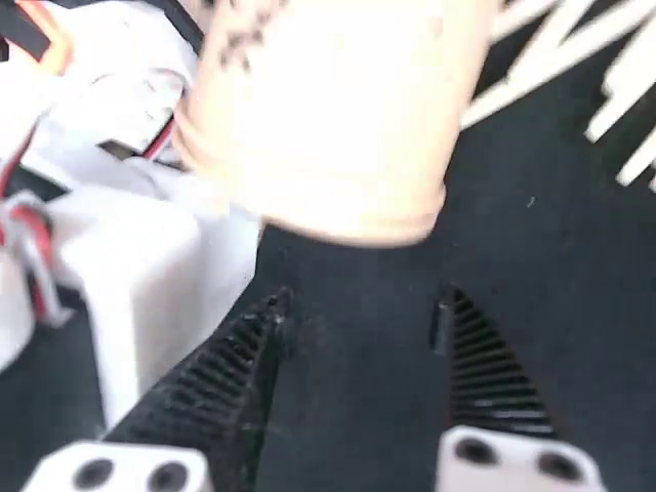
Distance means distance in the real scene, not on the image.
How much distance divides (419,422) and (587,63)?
0.160m

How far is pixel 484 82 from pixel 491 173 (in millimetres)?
31

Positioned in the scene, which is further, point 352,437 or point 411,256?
point 352,437

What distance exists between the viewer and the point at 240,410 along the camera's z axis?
0.094m

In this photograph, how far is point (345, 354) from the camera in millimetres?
205

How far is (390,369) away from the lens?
0.204 meters

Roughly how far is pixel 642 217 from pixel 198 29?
162 millimetres

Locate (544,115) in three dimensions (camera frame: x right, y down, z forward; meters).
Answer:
(0.071, -0.040, 0.149)

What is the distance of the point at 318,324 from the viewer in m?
0.200

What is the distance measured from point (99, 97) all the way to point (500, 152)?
141 mm

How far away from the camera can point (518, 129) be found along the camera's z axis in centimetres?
15.2

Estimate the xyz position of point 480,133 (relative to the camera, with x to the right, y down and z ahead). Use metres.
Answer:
(0.053, -0.035, 0.156)

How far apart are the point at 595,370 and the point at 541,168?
3.52 inches

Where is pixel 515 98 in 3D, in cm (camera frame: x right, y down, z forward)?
(6.1, -4.5, 14.8)

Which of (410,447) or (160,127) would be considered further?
(410,447)

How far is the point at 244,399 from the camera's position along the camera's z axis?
0.316 feet

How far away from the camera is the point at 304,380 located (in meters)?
0.215

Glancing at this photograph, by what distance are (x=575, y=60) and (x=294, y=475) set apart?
22.3 cm

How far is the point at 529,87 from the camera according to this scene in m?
0.146

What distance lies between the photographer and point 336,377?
8.32 inches
